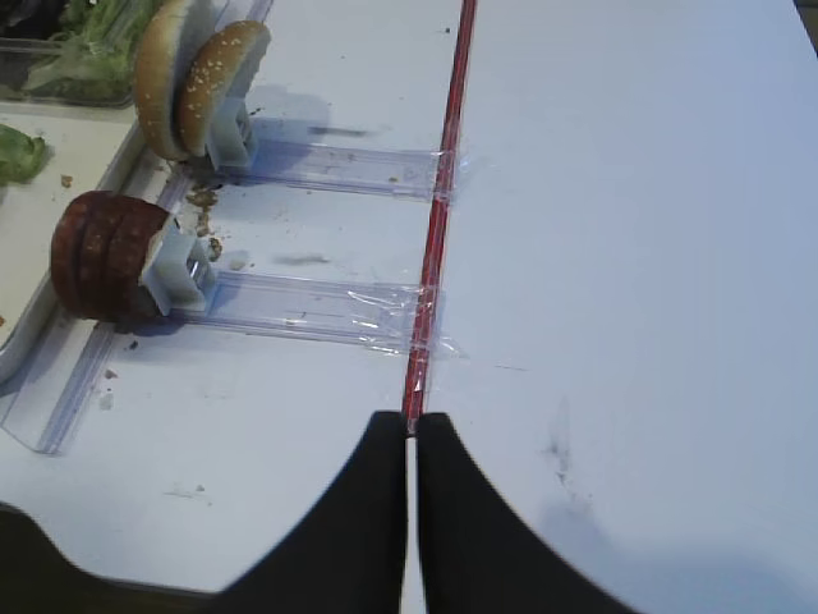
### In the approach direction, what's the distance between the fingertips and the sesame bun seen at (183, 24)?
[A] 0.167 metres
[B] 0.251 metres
[B]

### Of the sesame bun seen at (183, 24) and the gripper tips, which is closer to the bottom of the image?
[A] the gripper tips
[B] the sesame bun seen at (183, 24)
[A]

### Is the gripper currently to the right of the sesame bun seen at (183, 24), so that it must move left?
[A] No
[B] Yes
[B]

